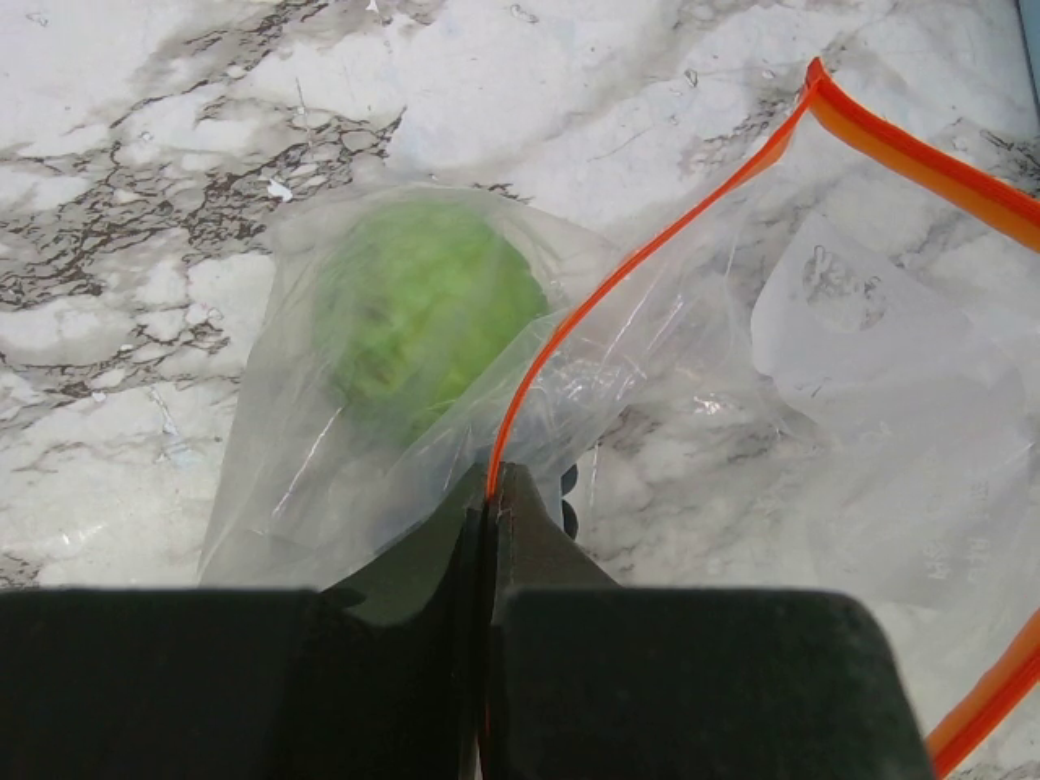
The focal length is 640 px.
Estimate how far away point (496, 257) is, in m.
0.227
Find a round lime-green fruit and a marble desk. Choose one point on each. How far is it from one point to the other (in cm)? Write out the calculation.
Round lime-green fruit: pixel (426, 309), depth ≈ 20.9 cm
Marble desk: pixel (130, 98), depth ≈ 21.6 cm
Difference in the image plane ≈ 12.7 cm
Depth difference = 21.6 - 20.9 = 0.7 cm
Straight-line distance = √(difference in the image plane² + depth difference²) = √(12.7² + 0.7²) = 12.7 cm
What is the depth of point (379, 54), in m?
0.243
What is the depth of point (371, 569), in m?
0.085
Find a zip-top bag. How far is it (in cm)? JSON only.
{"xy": [845, 342], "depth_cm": 29.2}
